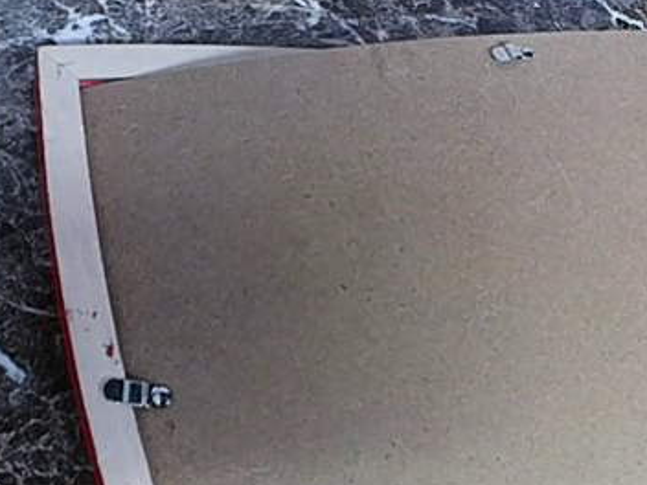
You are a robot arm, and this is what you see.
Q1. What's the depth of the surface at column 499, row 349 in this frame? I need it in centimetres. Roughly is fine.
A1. 22 centimetres, roughly.

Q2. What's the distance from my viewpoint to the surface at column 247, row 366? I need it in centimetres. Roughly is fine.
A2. The surface at column 247, row 366 sits about 21 centimetres away.

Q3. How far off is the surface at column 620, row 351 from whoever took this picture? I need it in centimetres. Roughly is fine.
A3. Approximately 23 centimetres.

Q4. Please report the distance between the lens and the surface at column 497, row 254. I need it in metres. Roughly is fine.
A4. Approximately 0.24 metres.

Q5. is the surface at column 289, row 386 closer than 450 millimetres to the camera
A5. Yes.

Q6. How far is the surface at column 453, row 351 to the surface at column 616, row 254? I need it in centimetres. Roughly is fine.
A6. 9 centimetres

